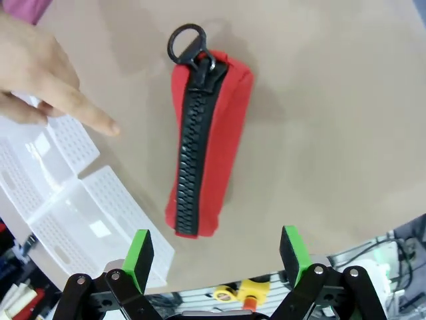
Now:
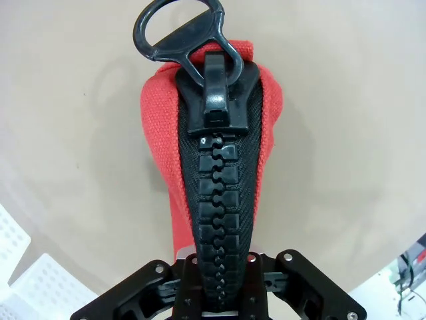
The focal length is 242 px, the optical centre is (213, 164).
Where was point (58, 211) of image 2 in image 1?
[127, 134]
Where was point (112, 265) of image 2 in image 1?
[155, 179]
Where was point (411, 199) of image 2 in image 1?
[392, 179]
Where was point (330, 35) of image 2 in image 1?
[320, 38]
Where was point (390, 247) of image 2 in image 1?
[372, 221]
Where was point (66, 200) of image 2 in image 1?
[135, 126]
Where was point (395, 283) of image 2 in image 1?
[391, 279]
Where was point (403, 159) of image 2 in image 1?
[382, 140]
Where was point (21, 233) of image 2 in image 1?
[94, 147]
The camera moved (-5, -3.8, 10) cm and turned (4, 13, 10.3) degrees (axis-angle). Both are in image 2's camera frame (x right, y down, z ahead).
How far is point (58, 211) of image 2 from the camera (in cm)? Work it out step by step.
Match in image 1: (127, 134)
Lens distortion: too large to triangulate
Depth by eye ≈ 19.9 cm
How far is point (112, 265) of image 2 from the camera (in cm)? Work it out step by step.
Match in image 1: (155, 179)
Lens distortion: too large to triangulate
Depth by eye ≈ 22.6 cm
